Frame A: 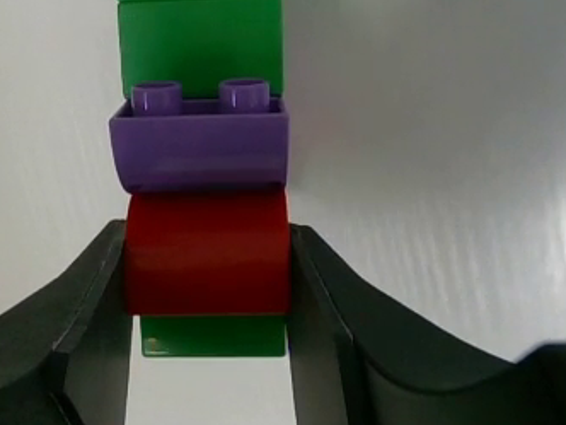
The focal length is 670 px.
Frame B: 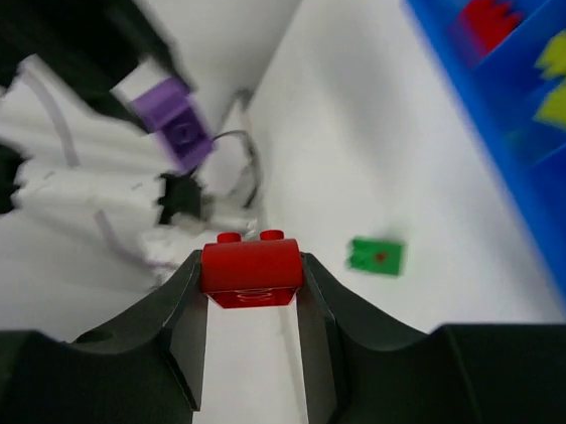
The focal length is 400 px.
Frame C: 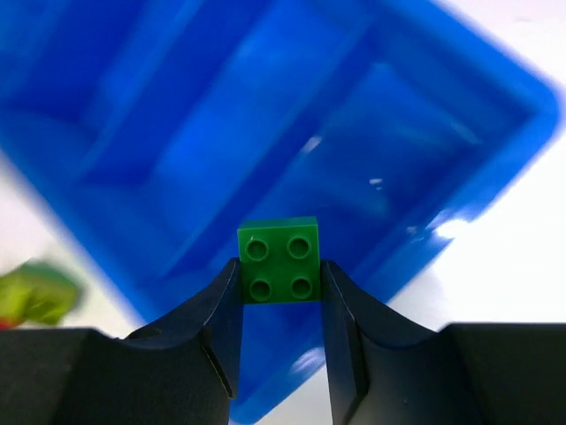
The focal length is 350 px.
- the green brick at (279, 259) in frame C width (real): 1.2 inches.
